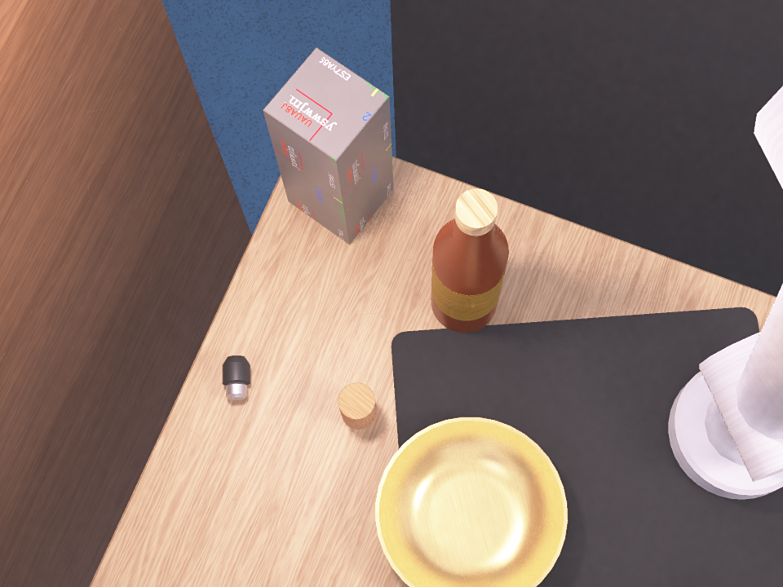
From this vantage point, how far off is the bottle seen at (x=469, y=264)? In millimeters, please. Approximately 915 mm.
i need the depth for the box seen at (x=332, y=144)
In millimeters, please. Approximately 916 mm.
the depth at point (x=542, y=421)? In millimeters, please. Approximately 1045 mm.
